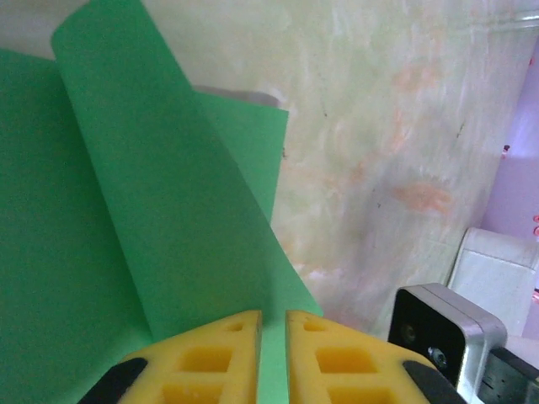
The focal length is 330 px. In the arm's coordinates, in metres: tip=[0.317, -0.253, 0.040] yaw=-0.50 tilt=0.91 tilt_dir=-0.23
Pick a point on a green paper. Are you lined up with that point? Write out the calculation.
Green paper: pixel (206, 260)
Where the gripper would land if it went straight down: (273, 305)
Gap right in the picture ~ -0.018 m
Gap up in the picture ~ 0.020 m
Picture right, in the arm's axes = (cos(yaw), sin(yaw)) = (cos(-0.50), sin(-0.50)) = (0.878, -0.479)
Picture up, in the arm's axes = (-sin(yaw), cos(yaw)) = (0.479, 0.878)
Move = gap right * picture right + gap up * picture up = -0.018 * (0.878, -0.479) + 0.020 * (0.479, 0.878) = (-0.006, 0.026) m
Goal = tip + move = (0.317, -0.253) + (-0.006, 0.026) = (0.311, -0.227) m
Length of the move = sqrt((-0.006)**2 + 0.026**2) = 0.027 m
Lined up (within 0.02 m)? 0.027 >= 0.02, so no
